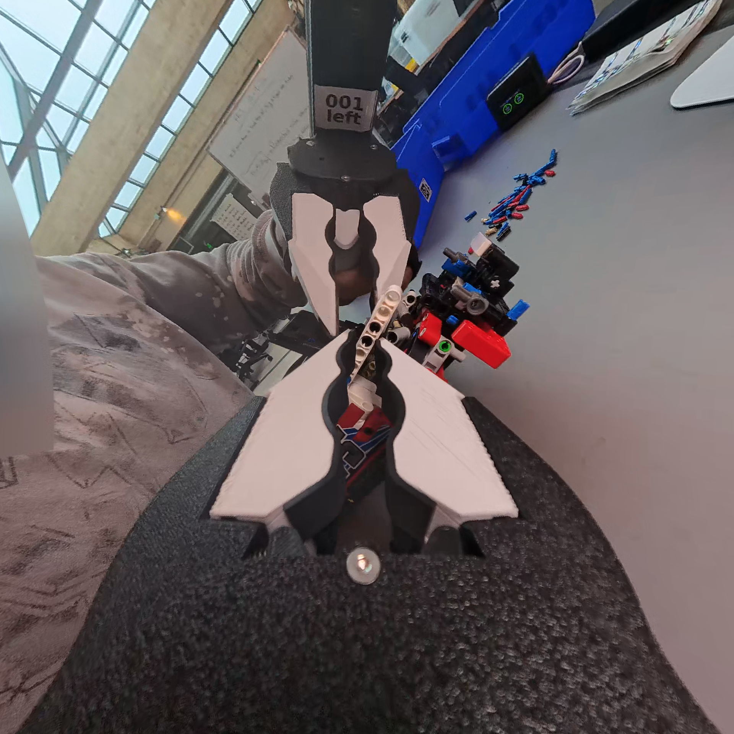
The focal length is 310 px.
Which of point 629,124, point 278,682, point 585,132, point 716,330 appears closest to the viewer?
point 278,682

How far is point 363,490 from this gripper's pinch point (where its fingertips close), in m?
0.152

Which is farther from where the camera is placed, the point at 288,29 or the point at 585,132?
the point at 288,29

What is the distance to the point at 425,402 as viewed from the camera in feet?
0.305

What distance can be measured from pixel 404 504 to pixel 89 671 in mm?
57

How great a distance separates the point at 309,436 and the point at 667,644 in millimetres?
142

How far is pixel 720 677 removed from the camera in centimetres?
9.5

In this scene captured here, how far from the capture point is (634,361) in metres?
0.164

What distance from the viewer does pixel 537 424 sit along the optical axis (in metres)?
0.184

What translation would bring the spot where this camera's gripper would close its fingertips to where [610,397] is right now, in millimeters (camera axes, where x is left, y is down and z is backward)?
(-129, 31, -10)

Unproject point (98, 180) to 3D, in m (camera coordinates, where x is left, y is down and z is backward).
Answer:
(3.795, -2.637, -4.358)

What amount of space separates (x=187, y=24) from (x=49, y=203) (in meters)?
3.023

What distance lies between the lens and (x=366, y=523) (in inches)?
9.28

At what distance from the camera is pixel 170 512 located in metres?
0.064

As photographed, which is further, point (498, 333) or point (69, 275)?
point (69, 275)

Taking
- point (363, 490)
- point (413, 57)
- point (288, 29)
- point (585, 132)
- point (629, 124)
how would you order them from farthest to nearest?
point (413, 57)
point (288, 29)
point (585, 132)
point (629, 124)
point (363, 490)

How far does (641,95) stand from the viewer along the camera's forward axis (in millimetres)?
294

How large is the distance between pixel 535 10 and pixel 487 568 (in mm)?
753

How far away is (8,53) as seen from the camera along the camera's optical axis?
12.902 ft

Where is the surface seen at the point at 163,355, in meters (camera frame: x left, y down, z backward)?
(0.206, -0.011, -0.312)

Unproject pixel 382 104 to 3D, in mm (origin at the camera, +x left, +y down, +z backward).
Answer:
(-233, -3846, -4519)

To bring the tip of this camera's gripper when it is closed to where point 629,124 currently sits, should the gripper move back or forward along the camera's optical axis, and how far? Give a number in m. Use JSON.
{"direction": "forward", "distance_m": 0.131}

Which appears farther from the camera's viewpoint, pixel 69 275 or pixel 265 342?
pixel 265 342

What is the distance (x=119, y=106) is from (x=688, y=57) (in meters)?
6.143

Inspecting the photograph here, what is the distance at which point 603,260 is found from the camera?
21.7 cm

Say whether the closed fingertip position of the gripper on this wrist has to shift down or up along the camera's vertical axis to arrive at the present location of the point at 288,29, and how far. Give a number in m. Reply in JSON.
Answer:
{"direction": "up", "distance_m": 1.985}

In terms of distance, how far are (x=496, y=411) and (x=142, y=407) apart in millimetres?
282
